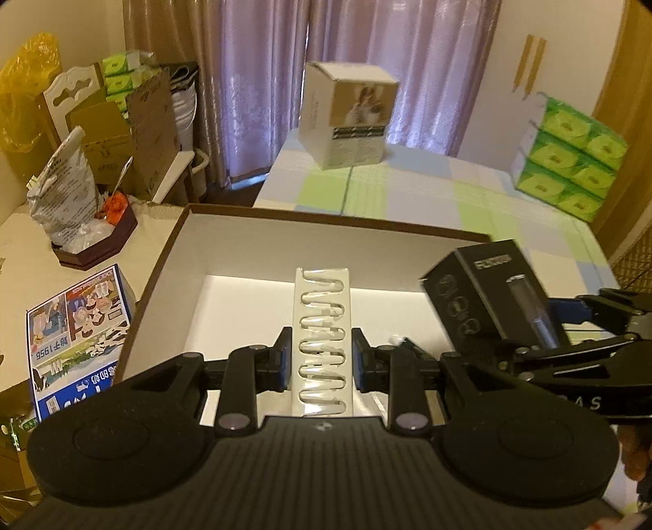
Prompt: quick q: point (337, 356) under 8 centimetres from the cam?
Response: No.

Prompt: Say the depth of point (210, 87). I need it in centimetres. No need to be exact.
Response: Somewhere near 114 centimetres.

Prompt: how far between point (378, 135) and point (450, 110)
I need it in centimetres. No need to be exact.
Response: I get 98 centimetres.

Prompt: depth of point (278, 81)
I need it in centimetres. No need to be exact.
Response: I'd estimate 116 centimetres.

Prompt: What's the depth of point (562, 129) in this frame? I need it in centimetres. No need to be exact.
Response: Close to 47 centimetres.

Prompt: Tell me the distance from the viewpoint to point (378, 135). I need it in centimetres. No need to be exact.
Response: It's about 52 centimetres away.

